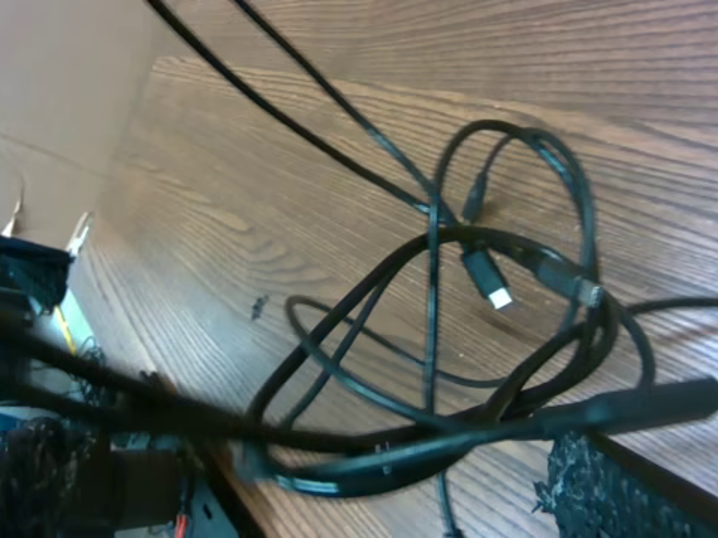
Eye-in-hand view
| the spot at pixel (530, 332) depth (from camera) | 286 mm. |
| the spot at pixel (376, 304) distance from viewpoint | 361 mm. |
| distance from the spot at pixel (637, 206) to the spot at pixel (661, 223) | 15 mm. |
